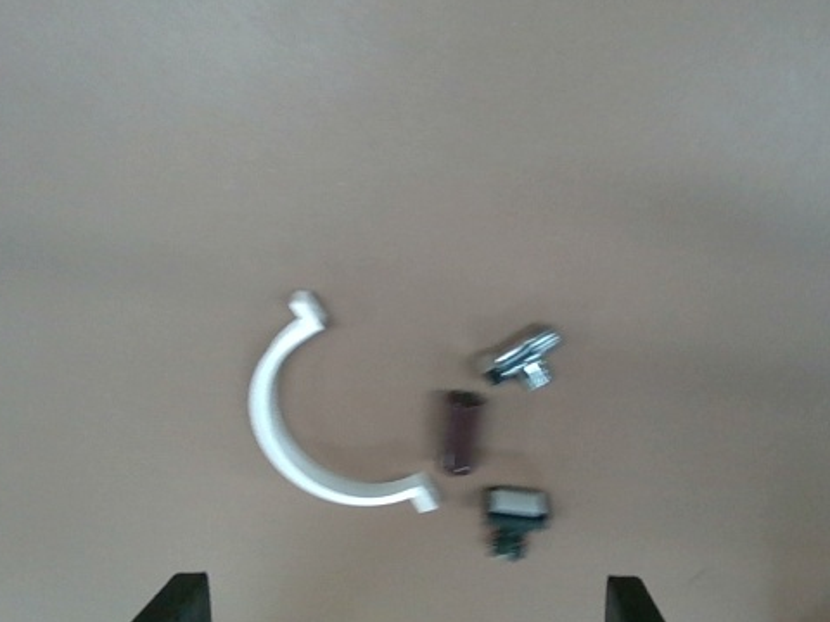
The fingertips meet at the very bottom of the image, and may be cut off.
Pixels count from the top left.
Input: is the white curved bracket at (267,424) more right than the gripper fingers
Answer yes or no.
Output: no
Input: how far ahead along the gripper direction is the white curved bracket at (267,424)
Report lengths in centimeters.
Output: 35.9
